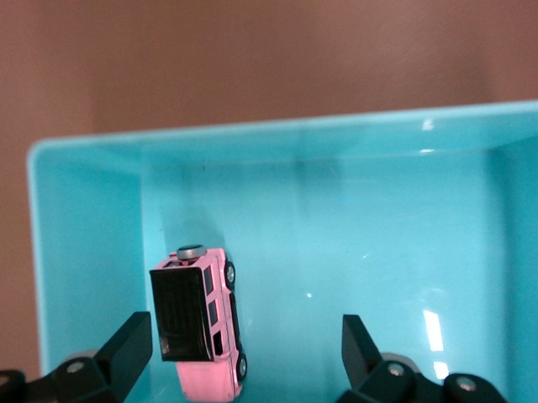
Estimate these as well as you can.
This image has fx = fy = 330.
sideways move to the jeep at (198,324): 35 mm left
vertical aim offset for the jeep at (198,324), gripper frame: 24 mm down
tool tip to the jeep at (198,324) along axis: 44 mm
